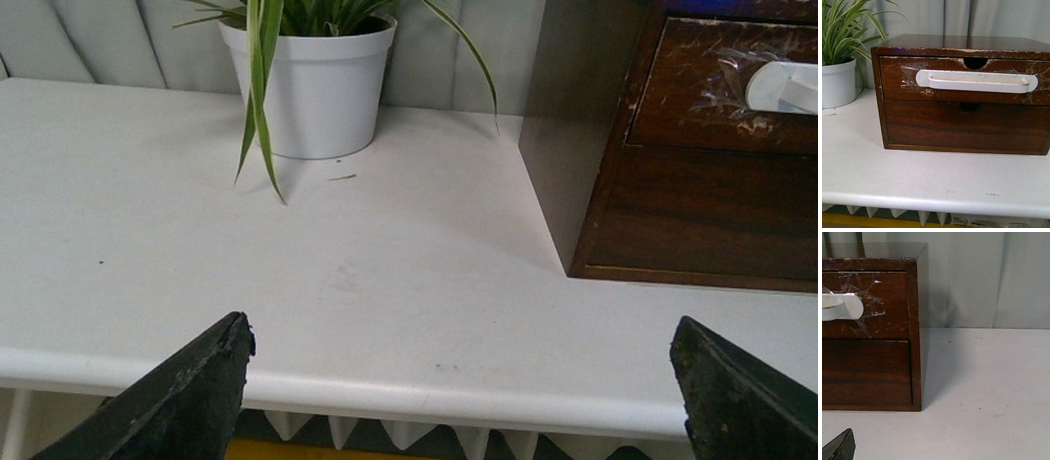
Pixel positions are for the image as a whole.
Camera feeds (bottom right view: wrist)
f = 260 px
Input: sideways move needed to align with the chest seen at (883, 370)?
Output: Approximately 80 millimeters left.
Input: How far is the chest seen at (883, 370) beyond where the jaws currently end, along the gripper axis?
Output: Approximately 234 millimeters.
